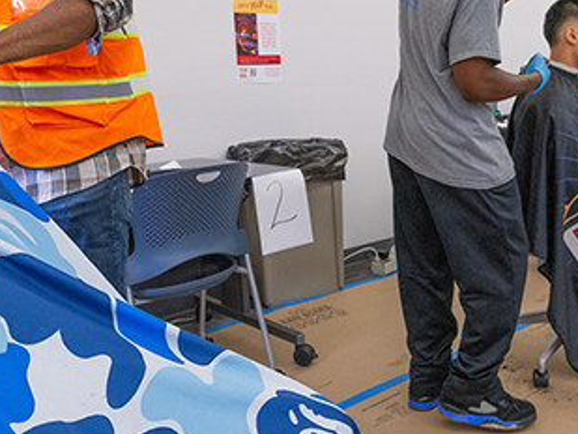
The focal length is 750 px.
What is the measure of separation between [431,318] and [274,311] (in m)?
1.20

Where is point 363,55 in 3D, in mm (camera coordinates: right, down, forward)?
(379, -814, 3785)

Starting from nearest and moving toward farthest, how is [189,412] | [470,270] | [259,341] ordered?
[189,412]
[470,270]
[259,341]

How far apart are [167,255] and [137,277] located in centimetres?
12

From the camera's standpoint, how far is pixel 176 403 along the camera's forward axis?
90 centimetres

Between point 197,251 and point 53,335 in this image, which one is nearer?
point 53,335

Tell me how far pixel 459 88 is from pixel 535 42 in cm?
287

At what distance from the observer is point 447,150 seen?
182 centimetres

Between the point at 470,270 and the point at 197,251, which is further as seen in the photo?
the point at 197,251

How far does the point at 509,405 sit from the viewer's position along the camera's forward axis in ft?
6.53

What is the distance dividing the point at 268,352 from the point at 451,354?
0.62 m

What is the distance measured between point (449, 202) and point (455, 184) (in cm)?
6

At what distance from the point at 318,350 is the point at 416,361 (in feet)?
2.03

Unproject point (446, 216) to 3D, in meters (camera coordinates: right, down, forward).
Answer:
(0.39, 0.00, 1.86)

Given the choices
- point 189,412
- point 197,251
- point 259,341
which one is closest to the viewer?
point 189,412

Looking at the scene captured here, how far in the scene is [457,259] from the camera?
6.16 feet

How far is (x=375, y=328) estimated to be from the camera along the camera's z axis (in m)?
2.89

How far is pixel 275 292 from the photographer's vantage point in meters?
3.18

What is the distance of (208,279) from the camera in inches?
90.0

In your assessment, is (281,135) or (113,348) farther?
(281,135)

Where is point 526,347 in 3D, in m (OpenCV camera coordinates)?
(0.83, 0.46, 2.61)

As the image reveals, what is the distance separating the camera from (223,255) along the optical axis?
8.09 ft

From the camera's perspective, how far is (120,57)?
4.52 ft
